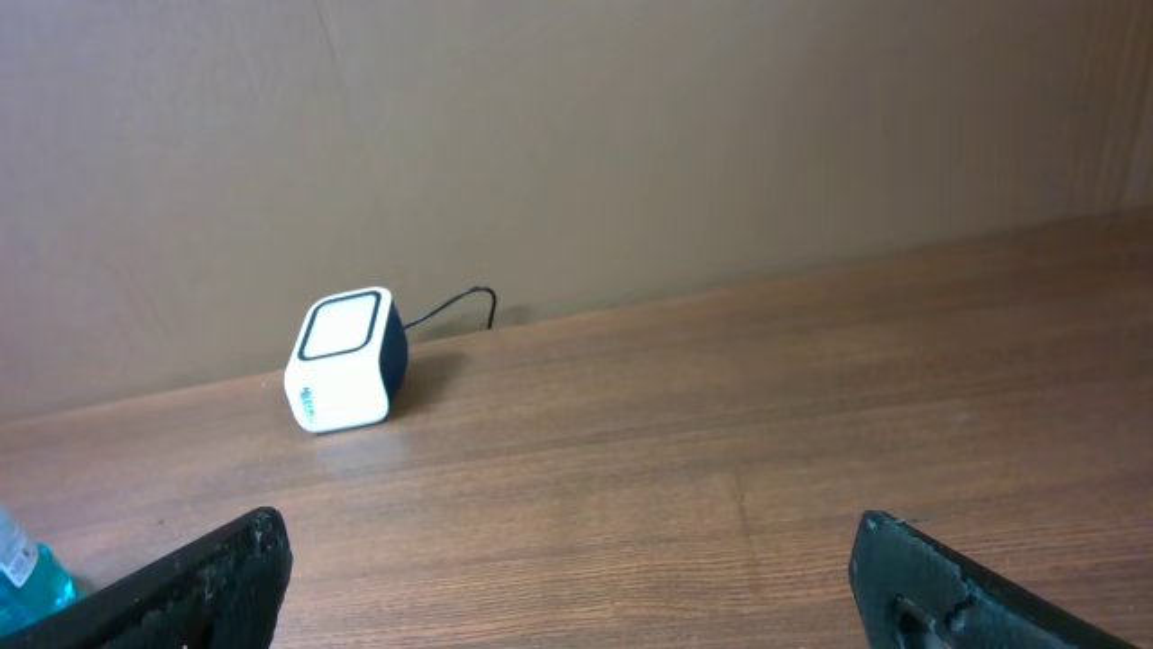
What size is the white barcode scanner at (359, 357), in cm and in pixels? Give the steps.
Actual span ≈ 10.7 cm
Opposite edges: (287, 370), (406, 349)
Span in the image = √((406 - 287)² + (370 - 349)²) = 121 px
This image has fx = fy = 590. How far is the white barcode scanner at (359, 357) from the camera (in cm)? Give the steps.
Depth = focal length × actual span / span in the image = 590 × 10.7 / 121 = 52.2 cm
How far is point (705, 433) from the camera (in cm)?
40.9
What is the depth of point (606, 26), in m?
0.53
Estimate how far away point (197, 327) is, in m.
0.69
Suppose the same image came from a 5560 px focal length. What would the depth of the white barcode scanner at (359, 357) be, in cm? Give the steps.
Depth = focal length × actual span / span in the image = 5560 × 10.7 / 121 = 491.7 cm
